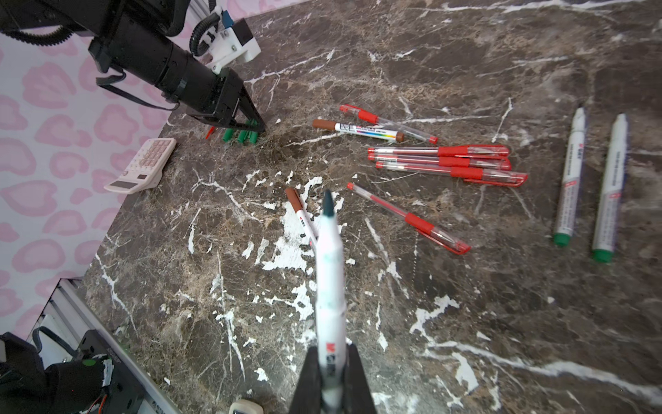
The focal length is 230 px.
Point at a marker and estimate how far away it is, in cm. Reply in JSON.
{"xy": [564, 227], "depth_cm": 19.5}
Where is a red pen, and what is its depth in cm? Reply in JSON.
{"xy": [447, 240], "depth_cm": 23.1}
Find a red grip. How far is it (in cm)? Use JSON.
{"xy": [414, 220], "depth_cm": 24.7}
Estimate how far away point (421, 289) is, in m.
0.23
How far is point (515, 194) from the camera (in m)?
0.23
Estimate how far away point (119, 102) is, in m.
0.56
